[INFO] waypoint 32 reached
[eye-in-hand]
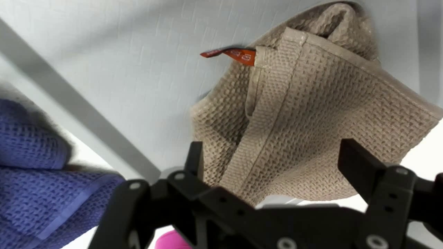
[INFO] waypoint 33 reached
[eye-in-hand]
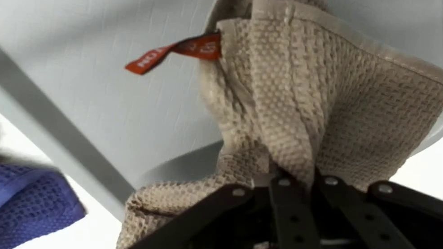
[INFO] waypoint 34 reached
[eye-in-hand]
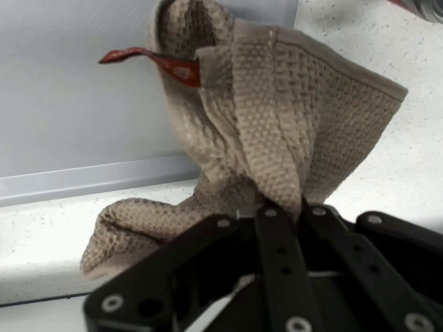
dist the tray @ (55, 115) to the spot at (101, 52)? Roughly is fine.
7 centimeters
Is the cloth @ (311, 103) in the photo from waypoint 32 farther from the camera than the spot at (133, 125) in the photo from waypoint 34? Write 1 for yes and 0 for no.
0
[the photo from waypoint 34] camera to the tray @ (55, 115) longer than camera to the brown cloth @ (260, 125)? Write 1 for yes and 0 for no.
1
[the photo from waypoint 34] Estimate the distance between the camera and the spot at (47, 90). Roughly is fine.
25 centimeters
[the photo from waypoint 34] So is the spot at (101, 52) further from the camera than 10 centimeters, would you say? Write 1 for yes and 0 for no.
1
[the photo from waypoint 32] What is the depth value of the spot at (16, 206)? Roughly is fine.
19 centimeters
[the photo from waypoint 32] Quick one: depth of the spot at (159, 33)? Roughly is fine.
18 centimeters
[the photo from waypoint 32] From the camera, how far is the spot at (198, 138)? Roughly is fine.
21 centimeters
